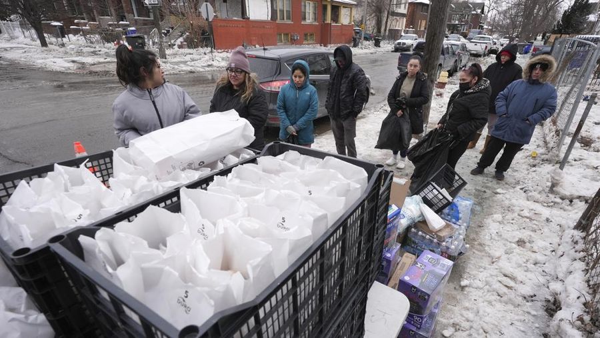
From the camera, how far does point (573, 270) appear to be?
2596mm

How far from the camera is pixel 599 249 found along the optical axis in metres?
2.52

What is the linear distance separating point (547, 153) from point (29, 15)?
30513 millimetres

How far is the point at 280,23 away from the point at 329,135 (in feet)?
73.5

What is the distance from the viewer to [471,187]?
434cm

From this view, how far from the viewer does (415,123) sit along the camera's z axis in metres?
4.58

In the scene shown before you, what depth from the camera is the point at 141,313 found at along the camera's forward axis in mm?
614

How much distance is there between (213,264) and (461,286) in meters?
2.62

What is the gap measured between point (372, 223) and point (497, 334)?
1.81m

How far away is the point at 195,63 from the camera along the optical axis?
15891 millimetres

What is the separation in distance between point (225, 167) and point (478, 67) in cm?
371

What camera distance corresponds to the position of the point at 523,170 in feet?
15.7

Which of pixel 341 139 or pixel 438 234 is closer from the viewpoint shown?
pixel 438 234

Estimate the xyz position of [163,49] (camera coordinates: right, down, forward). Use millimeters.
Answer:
(-7746, -6780, 16422)

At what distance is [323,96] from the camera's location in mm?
6379

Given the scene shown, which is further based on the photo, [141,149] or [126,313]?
[141,149]

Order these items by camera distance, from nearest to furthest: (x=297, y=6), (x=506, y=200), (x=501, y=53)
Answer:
(x=506, y=200)
(x=501, y=53)
(x=297, y=6)

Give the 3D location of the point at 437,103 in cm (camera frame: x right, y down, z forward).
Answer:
(424, -204, 895)

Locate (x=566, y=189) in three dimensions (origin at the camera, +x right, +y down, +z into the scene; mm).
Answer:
(3603, 280, 3910)

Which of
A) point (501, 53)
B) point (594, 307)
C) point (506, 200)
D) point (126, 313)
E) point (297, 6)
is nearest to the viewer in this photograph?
point (126, 313)

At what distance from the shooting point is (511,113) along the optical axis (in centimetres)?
430

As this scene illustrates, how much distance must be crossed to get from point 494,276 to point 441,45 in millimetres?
4441

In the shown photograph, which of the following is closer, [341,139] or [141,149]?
[141,149]
